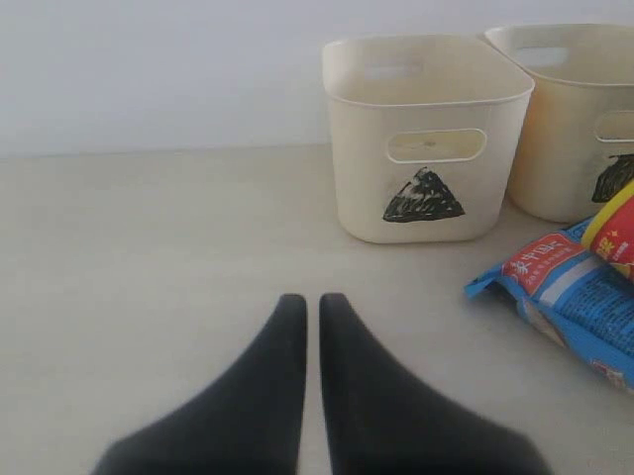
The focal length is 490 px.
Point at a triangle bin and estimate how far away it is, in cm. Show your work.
Position in the image: (358, 168)
Endpoints: (331, 141), (519, 136)
Size in the image = sqrt((519 - 331)**2 + (141 - 136)**2) = 188 px
True size ~ 15.6 cm
Depth = focal length * true size / size in the image = 490 * 15.6 / 188 = 40.7 cm
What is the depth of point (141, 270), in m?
0.444
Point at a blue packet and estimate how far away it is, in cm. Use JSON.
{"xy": [565, 298], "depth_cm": 31.5}
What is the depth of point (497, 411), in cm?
30.9
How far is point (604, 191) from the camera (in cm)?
44.6
